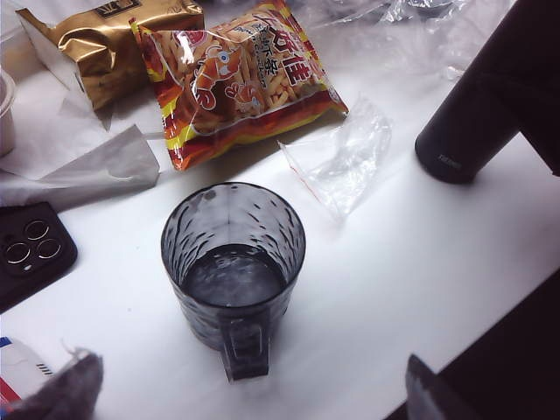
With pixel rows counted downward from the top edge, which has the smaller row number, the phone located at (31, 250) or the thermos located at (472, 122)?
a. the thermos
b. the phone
a
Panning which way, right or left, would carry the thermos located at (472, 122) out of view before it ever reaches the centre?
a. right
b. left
b
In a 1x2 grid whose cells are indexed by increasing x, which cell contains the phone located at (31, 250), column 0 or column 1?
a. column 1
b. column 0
b
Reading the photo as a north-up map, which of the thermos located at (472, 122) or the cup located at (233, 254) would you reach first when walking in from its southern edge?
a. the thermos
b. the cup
b
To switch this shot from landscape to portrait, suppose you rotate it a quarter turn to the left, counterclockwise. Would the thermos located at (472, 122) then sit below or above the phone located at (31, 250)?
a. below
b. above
b
